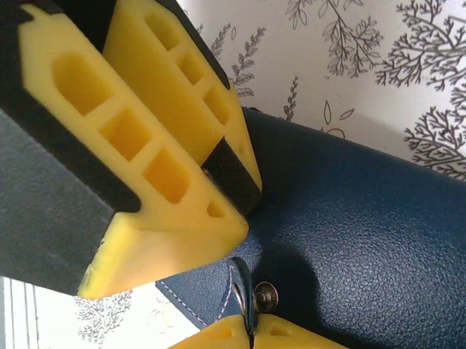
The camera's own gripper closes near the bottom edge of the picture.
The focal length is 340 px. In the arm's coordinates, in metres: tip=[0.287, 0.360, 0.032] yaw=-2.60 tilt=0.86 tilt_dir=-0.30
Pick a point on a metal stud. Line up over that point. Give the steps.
Metal stud: at (266, 296)
Going straight down, the gripper lands at: (287, 321)
Offset right in the picture ~ 0.002 m
Offset up in the picture ~ 0.009 m
Picture right, in the arm's axes = (cos(yaw), sin(yaw)) = (cos(-2.60), sin(-2.60)) = (-0.857, -0.516)
Picture up, in the arm's axes = (-sin(yaw), cos(yaw)) = (0.516, -0.857)
Move = offset right * picture right + offset up * picture up = 0.002 * (-0.857, -0.516) + 0.009 * (0.516, -0.857) = (0.003, -0.009) m
Target = tip + move = (0.287, 0.360) + (0.003, -0.009) = (0.290, 0.351) m
Length of the move = sqrt(0.003**2 + (-0.009)**2) = 0.009 m
Lined up already (within 0.02 m)? 0.009 < 0.02, so yes
